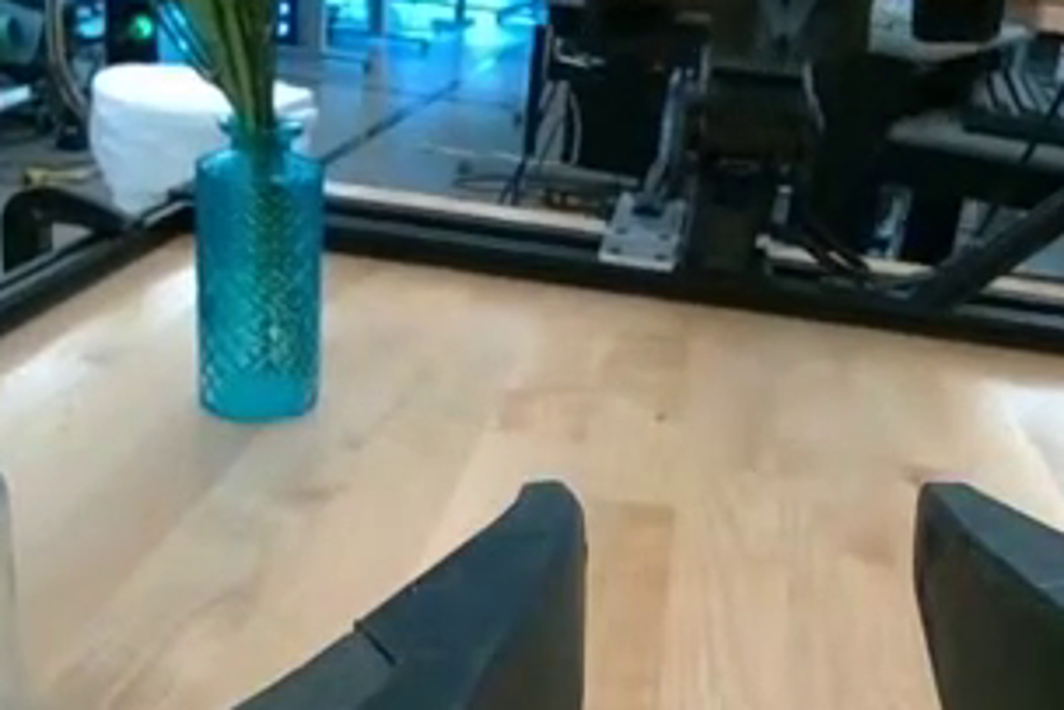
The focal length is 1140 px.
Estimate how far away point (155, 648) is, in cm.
35.9
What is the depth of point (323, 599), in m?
0.395
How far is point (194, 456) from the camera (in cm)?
47.9
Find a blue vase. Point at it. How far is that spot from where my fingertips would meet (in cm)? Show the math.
Where the fingertips would meet: pixel (755, 557), depth ~ 11.0 cm
Blue vase: pixel (257, 176), depth ~ 48.5 cm
Forward = object depth - fingertip depth = 48.5 - 11.0 = 37.5 cm
Right of the fingertips ~ -17.8 cm
Down from the fingertips ~ -9.7 cm
Distance = sqrt(forward**2 + right**2 + down**2) = sqrt(37.5**2 + (-17.8)**2 + (-9.7)**2) = 42.6 cm
